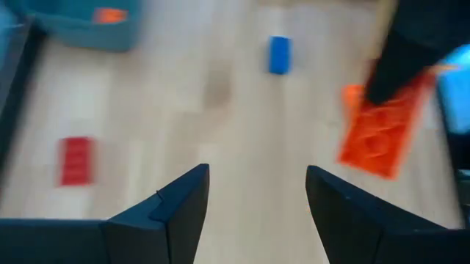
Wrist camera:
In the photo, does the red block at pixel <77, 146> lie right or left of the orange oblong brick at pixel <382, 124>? left
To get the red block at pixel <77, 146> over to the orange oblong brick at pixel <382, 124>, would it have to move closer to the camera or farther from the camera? closer
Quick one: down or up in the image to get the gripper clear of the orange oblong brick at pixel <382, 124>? down
